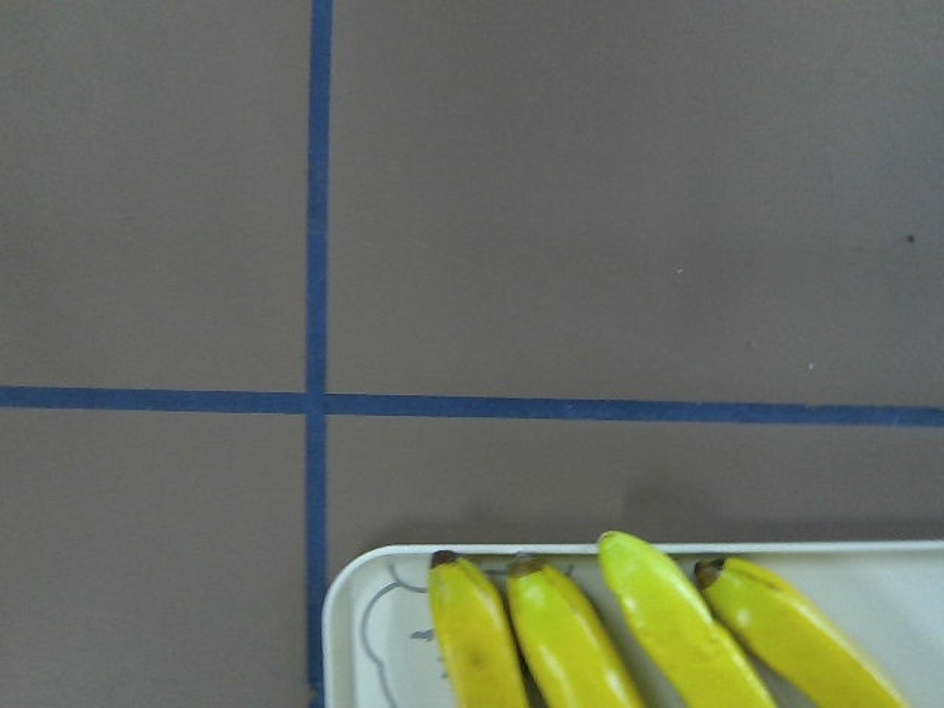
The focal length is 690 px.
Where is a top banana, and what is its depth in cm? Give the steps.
Location: (670, 620)
Edges: (648, 651), (707, 607)
Span in the image = sqrt((707 - 648)^2 + (651 - 607)^2) = 74 px
True span ≈ 3.1 cm
Distance = focal length * true span / span in the image = 690 * 3.1 / 74 = 28.9 cm
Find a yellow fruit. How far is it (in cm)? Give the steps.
Location: (769, 615)
Edges: (773, 667), (820, 613)
Span in the image = sqrt((820 - 773)^2 + (667 - 613)^2) = 72 px
True span ≈ 3.0 cm
Distance = focal length * true span / span in the image = 690 * 3.0 / 72 = 28.8 cm
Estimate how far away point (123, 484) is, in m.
0.32
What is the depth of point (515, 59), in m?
0.33
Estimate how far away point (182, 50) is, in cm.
32.6
